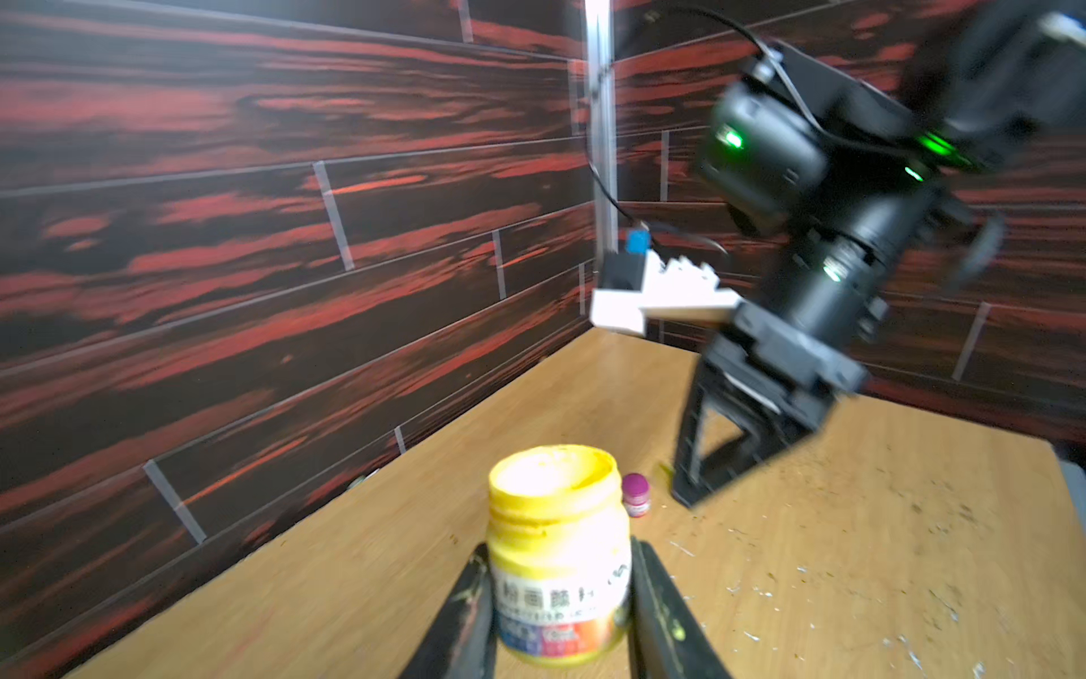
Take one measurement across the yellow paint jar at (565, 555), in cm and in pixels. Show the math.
Real size ≈ 2.9 cm
Endpoints: (490, 558), (630, 553)
Size in the image = √((630 - 490)² + (558 - 553)²) = 140 px
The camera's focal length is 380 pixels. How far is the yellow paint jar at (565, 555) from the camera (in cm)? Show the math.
Depth = focal length × real size / size in the image = 380 × 2.9 / 140 = 7.9 cm
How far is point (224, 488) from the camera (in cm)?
40.5
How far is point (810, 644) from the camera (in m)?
0.311
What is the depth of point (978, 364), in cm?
51.0
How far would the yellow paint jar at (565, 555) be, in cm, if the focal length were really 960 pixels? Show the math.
Depth = focal length × real size / size in the image = 960 × 2.9 / 140 = 19.9 cm
